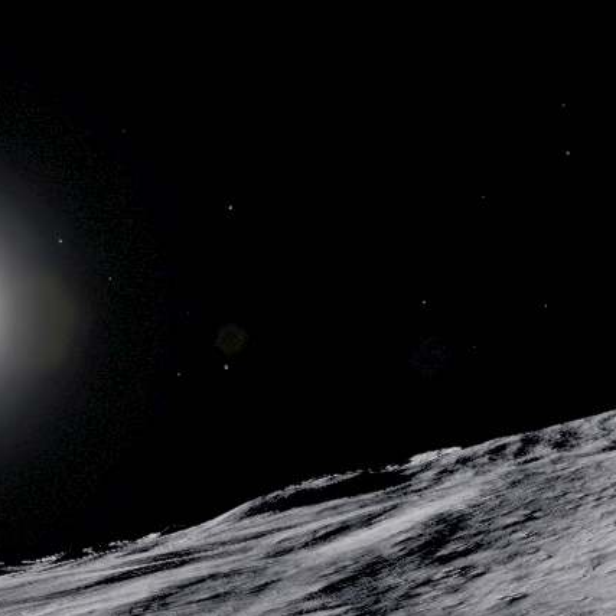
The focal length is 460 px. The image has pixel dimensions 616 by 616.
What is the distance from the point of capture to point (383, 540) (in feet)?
104

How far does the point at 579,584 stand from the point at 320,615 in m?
9.81

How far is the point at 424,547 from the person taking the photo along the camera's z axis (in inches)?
1033

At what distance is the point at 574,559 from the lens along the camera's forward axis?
18.1 meters

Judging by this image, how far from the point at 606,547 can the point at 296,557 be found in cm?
2416

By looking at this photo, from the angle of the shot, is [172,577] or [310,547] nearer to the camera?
[172,577]

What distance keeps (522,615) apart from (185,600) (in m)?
20.3

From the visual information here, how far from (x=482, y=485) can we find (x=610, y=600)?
40084 millimetres

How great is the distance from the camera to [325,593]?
2132 cm

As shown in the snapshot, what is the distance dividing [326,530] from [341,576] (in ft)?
86.7

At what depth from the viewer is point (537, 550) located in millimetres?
20606

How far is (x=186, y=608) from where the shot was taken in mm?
23685

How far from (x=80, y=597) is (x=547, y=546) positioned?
3612 centimetres

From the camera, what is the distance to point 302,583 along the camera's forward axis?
24.7 meters

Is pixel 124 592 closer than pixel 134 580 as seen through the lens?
Yes

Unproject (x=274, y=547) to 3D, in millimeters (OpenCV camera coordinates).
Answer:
(-3480, 25744, 46646)

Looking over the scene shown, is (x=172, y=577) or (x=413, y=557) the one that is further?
(x=172, y=577)

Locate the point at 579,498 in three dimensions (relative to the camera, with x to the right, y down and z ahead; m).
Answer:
(17.73, 12.71, 28.78)

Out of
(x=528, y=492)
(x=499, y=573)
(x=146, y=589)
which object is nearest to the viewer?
(x=499, y=573)

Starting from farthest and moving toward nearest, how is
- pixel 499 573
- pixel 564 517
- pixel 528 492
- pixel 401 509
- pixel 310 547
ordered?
pixel 401 509 > pixel 310 547 > pixel 528 492 > pixel 564 517 > pixel 499 573

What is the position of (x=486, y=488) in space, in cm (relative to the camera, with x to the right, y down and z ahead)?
(1817, 1872, 4494)

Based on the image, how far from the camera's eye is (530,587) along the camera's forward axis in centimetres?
1570

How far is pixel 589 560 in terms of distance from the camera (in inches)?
688
